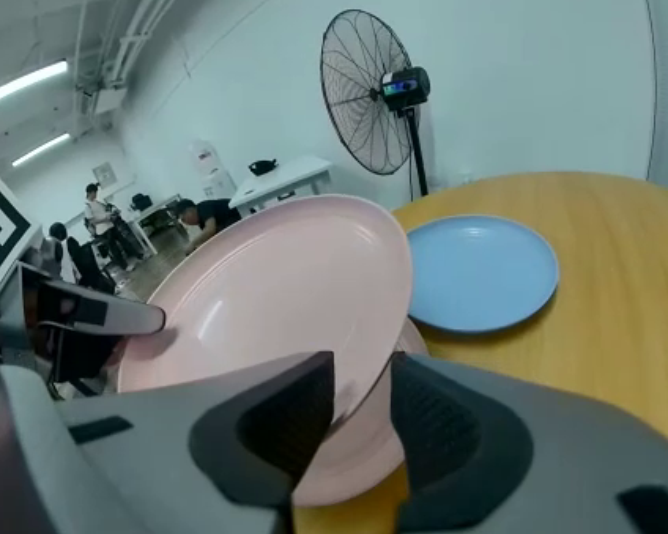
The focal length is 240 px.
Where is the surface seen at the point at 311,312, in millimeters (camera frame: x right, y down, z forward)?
(-16, 31, 162)

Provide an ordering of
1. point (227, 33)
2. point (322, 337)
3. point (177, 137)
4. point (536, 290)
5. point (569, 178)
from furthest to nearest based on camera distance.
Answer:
point (177, 137) > point (227, 33) > point (569, 178) > point (536, 290) > point (322, 337)

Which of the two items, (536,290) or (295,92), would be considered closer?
(536,290)

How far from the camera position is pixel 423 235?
0.40 m

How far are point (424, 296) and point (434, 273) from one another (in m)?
0.05

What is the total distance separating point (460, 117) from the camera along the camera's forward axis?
1.17 m

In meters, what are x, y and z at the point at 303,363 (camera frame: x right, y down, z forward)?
(-0.013, 0.040, 0.097)

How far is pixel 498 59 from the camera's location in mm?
827

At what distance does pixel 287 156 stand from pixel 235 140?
2.533ft

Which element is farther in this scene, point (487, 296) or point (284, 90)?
point (284, 90)

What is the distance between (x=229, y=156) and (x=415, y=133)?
7.883 ft

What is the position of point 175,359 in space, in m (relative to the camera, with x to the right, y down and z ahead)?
(-0.134, 0.080, 0.182)

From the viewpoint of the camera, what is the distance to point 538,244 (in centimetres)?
27.0

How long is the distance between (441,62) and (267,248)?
5.196ft

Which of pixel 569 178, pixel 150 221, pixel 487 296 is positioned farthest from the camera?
pixel 150 221

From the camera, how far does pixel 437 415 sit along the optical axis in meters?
0.07

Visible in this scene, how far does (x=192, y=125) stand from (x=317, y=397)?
11.873 ft

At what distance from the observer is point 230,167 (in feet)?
8.77

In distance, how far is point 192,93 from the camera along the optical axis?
2.26m

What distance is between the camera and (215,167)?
107.88 inches

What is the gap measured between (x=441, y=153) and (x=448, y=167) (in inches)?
4.37

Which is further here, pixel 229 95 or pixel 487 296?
pixel 229 95

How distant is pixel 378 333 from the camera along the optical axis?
130 mm
